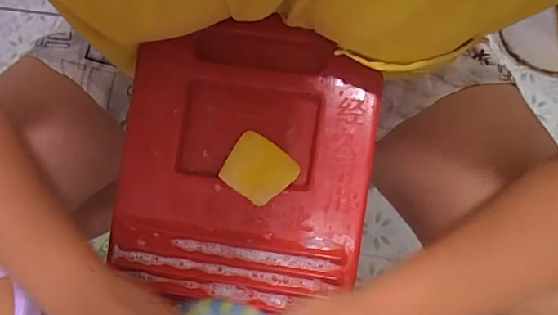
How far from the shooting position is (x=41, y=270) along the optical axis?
0.965 feet

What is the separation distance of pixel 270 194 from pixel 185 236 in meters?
0.074

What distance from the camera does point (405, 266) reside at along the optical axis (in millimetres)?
308

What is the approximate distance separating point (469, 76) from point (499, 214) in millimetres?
178

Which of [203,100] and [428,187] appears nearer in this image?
[203,100]

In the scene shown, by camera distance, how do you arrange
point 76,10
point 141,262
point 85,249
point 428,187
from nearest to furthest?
point 76,10, point 85,249, point 141,262, point 428,187

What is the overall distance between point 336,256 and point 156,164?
6.21 inches

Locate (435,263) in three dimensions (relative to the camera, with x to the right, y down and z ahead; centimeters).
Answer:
(10.1, 6.8, 29.6)

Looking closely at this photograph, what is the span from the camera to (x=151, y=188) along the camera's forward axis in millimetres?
355

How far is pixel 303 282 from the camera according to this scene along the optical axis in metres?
0.348

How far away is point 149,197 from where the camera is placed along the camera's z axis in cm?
35.4

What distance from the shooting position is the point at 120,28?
299 mm

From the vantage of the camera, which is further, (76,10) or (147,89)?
(147,89)

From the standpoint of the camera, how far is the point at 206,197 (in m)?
0.357

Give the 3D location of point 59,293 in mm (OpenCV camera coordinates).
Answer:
(-147, 91, 296)

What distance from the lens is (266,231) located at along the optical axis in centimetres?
35.0

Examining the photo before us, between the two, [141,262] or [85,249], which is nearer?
[85,249]

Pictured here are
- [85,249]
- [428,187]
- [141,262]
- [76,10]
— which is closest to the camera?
[76,10]

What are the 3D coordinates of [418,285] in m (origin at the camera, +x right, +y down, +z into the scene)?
(0.088, 0.081, 0.290)

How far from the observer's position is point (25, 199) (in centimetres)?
30.2

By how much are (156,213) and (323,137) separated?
0.475 ft

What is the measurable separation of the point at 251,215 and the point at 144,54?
15.5 cm

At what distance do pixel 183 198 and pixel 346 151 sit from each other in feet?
0.438
